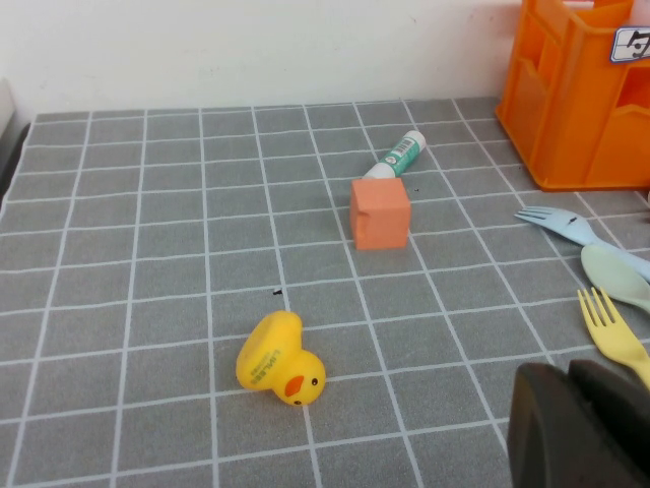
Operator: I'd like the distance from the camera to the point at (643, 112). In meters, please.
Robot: Depth: 0.462 meters.
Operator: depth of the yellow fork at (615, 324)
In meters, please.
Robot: Around 0.390 meters.
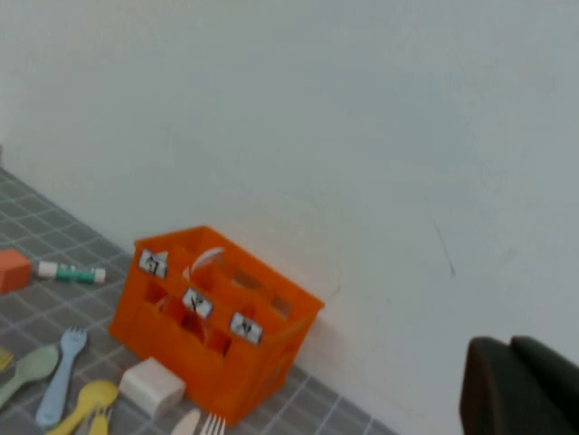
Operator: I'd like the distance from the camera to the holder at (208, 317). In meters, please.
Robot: Depth: 0.559 meters.
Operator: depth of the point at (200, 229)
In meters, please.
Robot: Around 0.712 meters.
